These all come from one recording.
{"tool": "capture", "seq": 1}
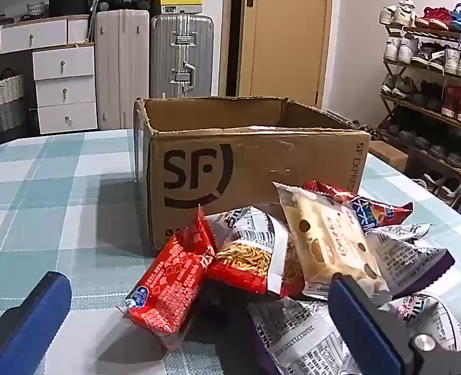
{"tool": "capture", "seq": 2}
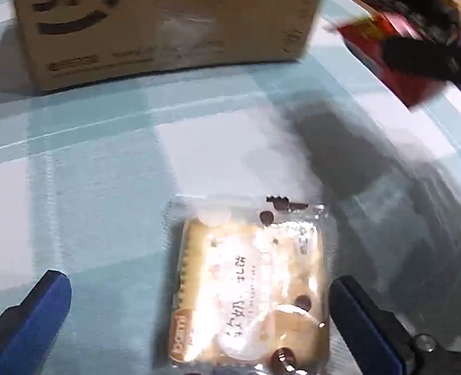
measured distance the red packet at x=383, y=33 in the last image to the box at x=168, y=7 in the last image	152 mm
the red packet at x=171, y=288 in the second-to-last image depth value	181 mm
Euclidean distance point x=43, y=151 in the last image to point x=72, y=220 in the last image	64 mm
